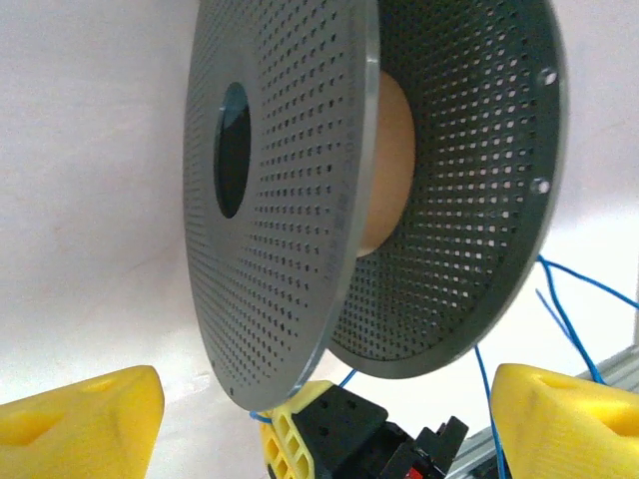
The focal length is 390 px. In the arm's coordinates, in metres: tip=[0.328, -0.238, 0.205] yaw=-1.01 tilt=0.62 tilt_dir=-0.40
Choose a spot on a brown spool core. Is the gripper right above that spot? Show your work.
Brown spool core: at (395, 129)
Spot straight below the gripper: (275, 343)
Offset right in the image ≈ 0.056 m
Offset up in the image ≈ 0.070 m
Image right, in the arm's axes = (cos(yaw), sin(yaw)) = (cos(-1.01), sin(-1.01)) = (0.532, -0.847)
Image up, in the arm's axes = (-sin(yaw), cos(yaw)) = (0.847, 0.532)
Move = offset right × image right + offset up × image up = 0.056 × (0.532, -0.847) + 0.070 × (0.847, 0.532) = (0.089, -0.010) m
New position = tip + move = (0.328, -0.238) + (0.089, -0.010) = (0.417, -0.248) m
Distance to move = √(0.089² + (-0.010)²) = 0.090 m
Lined up (within 0.02 m)? 0.090 ≥ 0.02, so no
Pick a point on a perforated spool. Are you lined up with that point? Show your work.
Perforated spool: at (475, 65)
Spot straight below the gripper: (275, 343)
Offset right in the image ≈ 0.070 m
Offset up in the image ≈ 0.088 m
Image right, in the arm's axes = (cos(yaw), sin(yaw)) = (cos(-1.01), sin(-1.01)) = (0.532, -0.847)
Image up, in the arm's axes = (-sin(yaw), cos(yaw)) = (0.847, 0.532)
Move = offset right × image right + offset up × image up = 0.070 × (0.532, -0.847) + 0.088 × (0.847, 0.532) = (0.112, -0.012) m
New position = tip + move = (0.328, -0.238) + (0.112, -0.012) = (0.440, -0.250) m
Distance to move = √(0.112² + (-0.012)²) = 0.113 m
Lined up (within 0.02 m)? 0.113 ≥ 0.02, so no
